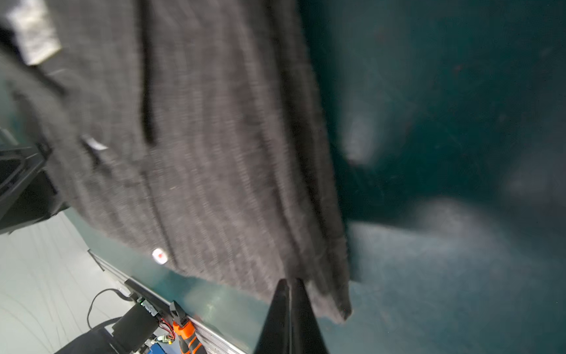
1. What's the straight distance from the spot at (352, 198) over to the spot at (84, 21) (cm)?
12.2
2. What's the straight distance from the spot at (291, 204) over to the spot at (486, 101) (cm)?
7.0
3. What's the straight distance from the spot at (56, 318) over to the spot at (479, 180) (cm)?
89.1
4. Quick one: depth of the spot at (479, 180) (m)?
0.070
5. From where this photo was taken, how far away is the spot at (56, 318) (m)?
0.587
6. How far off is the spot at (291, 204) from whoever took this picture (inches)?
3.8
